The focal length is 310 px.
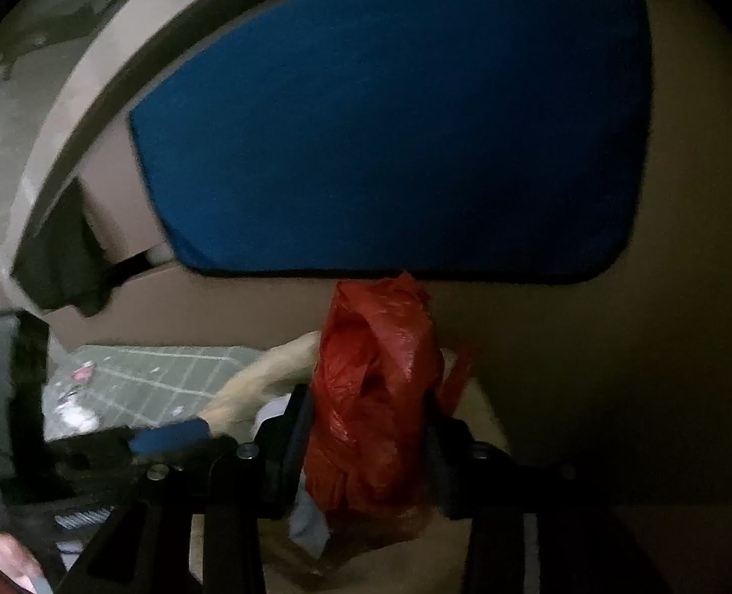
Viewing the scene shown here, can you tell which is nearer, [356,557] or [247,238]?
[356,557]

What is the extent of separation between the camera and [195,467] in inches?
2.57

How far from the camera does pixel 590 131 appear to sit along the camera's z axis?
11.8 centimetres

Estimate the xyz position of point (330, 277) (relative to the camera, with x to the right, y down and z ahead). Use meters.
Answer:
(-0.026, -0.015, 0.227)

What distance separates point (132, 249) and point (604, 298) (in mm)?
444

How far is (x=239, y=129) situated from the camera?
16.3 centimetres

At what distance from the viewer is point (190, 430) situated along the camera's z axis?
0.161 m

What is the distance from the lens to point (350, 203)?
0.603 ft

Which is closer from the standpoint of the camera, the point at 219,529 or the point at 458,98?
the point at 219,529

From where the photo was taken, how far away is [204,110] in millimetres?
156

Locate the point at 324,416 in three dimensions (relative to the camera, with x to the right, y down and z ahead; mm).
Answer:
(-15, 44, 106)

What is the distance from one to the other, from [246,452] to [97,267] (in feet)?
1.188

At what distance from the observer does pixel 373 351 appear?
0.106m

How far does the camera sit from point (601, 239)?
0.154 metres

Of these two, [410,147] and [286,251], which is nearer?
[410,147]

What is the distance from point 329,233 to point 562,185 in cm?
15.0

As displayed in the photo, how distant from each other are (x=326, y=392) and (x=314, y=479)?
36mm

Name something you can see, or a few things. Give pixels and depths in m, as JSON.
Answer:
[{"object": "large blue panel", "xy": [393, 123], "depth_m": 0.147}, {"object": "red plastic bag", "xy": [378, 388], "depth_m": 0.102}]
